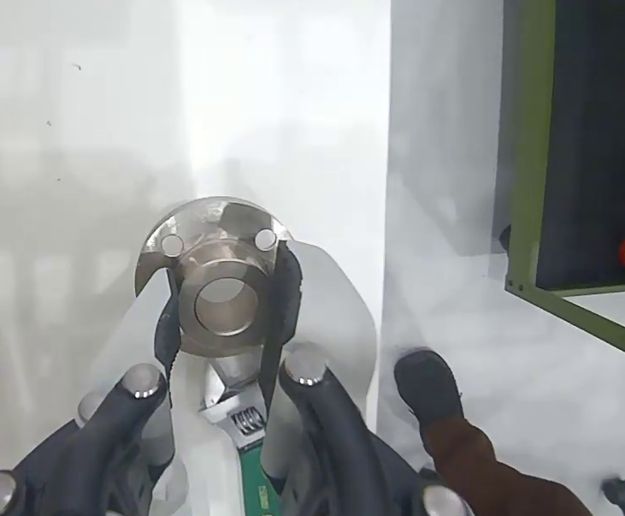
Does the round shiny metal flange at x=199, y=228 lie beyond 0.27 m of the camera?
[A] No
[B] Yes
[A] No
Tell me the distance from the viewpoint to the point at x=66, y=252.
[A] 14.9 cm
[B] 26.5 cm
[A] 14.9 cm
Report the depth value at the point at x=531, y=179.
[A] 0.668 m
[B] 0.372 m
[A] 0.668 m
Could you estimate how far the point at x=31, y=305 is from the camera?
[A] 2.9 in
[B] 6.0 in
[B] 6.0 in
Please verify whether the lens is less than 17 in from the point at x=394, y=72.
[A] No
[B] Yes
[A] No
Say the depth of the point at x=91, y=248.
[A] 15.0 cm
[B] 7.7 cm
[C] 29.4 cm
[A] 15.0 cm
